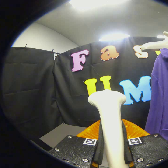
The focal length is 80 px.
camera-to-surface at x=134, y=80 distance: 658 mm
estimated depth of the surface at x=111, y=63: 821 mm
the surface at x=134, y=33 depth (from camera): 1855 mm
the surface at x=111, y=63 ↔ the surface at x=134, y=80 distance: 345 mm
